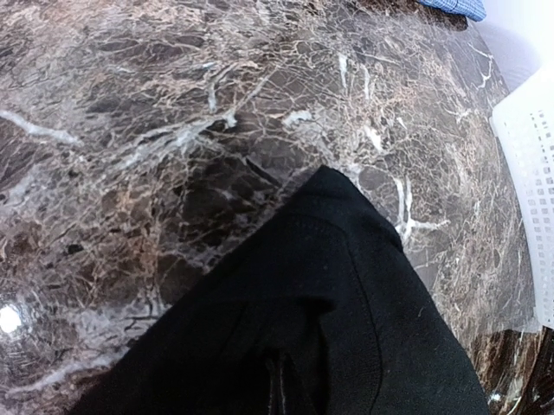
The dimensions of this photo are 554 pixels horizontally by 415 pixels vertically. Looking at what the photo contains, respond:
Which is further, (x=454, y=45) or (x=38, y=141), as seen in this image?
(x=454, y=45)

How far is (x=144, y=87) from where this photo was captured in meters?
0.10

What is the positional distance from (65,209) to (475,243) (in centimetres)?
24.1

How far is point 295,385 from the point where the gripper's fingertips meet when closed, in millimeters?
24

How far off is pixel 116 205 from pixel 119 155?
0.055 ft

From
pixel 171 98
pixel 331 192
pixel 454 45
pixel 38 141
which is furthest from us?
pixel 454 45

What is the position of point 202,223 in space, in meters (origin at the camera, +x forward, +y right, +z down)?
(0.098, -0.022, 0.005)

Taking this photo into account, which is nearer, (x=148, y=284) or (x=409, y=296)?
(x=148, y=284)

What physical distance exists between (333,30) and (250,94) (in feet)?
0.26

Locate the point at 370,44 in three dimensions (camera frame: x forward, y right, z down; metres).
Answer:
(0.160, 0.064, -0.103)

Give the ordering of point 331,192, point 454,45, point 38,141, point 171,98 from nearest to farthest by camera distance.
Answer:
1. point 38,141
2. point 171,98
3. point 331,192
4. point 454,45

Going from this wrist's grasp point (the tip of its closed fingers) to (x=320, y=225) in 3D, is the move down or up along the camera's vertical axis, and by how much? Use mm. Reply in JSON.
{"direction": "up", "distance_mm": 47}

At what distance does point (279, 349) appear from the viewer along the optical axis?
9.7 cm

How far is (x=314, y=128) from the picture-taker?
0.414ft

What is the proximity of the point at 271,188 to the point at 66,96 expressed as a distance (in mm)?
84

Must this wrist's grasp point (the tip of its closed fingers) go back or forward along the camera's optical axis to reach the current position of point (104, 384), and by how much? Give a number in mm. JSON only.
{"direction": "back", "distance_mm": 19}

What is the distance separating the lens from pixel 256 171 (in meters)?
0.11

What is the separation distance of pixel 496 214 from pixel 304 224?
209 millimetres

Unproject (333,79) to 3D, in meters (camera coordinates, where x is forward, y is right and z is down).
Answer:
(0.138, 0.032, -0.065)

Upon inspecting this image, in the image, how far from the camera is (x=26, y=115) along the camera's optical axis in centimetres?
7.4

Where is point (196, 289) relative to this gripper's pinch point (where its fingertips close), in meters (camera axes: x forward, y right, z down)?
(0.001, -0.026, -0.028)

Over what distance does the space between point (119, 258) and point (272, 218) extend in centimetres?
5.6

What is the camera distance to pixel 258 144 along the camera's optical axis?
112 millimetres

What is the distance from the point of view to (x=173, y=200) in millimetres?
95

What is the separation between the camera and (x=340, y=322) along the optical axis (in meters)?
0.11

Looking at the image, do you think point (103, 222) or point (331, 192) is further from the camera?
point (331, 192)

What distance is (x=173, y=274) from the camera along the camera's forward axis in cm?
9.1
